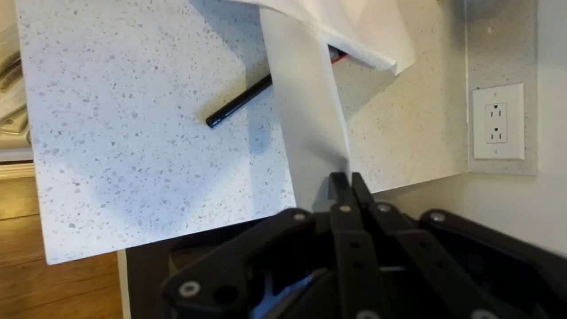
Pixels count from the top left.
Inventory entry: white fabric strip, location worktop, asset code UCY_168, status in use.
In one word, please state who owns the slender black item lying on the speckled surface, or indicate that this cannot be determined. Indeterminable
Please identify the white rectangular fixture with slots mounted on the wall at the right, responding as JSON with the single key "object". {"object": "electrical outlet"}
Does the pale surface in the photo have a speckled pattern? Yes, the pale surface has a speckled pattern.
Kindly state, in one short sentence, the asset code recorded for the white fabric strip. The recorded asset code is UCY_168.
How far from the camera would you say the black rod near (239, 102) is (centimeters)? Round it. roughly 32 centimetres
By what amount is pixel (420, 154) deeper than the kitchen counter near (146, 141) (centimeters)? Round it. roughly 24 centimetres
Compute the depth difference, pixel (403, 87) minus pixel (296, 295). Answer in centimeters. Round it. roughly 40 centimetres
